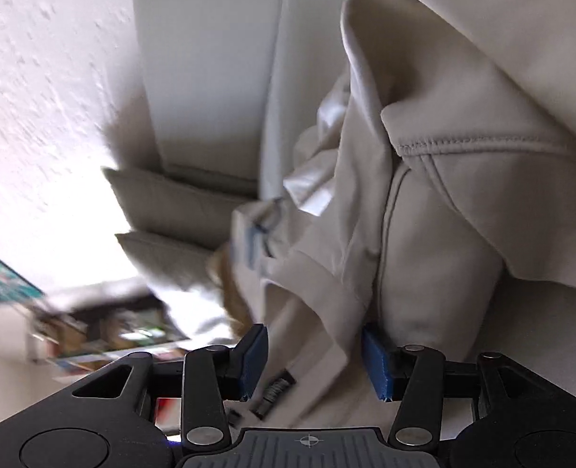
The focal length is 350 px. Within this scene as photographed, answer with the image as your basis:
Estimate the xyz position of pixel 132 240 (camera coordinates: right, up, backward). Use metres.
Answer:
(-0.493, -0.013, -1.044)

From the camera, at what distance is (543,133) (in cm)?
6.9

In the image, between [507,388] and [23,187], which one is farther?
[23,187]

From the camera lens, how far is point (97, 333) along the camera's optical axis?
2.11m

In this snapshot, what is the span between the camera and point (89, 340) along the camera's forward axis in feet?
6.88

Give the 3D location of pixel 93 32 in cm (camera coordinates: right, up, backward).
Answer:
(-40.2, 41.5, -55.6)

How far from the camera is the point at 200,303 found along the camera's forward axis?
1.13m

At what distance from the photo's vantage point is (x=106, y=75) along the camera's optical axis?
0.67m

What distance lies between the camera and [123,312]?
7.054 feet

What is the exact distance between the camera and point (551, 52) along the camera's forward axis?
63 mm

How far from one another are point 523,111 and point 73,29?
2.576ft

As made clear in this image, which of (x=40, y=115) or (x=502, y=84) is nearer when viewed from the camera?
(x=502, y=84)

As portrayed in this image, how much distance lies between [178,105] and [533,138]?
0.74 m

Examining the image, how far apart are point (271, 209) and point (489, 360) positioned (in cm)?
47.5

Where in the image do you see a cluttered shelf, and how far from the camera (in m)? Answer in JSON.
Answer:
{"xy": [107, 334], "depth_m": 2.137}

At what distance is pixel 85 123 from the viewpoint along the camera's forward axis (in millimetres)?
784

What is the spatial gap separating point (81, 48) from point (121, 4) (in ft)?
0.46

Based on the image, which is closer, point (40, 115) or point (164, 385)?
point (164, 385)
